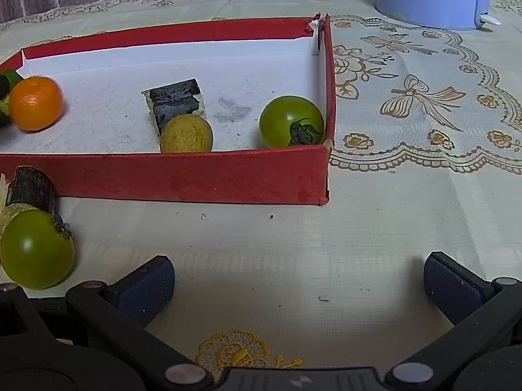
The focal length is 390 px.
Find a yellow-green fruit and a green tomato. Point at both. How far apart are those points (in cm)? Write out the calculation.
Yellow-green fruit: pixel (187, 134), depth: about 19.5 cm
Green tomato: pixel (290, 121), depth: about 19.7 cm
Difference in the image plane: about 5.4 cm
Depth difference = 19.7 - 19.5 = 0.2 cm
Total distance = sqrt(difference in the image plane^2 + depth difference^2) = sqrt(5.4^2 + 0.2^2) = 5.4 cm
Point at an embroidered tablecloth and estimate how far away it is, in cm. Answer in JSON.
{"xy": [484, 185], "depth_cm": 19.6}
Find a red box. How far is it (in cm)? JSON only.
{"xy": [146, 180], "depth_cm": 17.6}
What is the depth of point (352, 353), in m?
0.12
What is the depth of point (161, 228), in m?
0.17
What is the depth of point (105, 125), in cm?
24.7
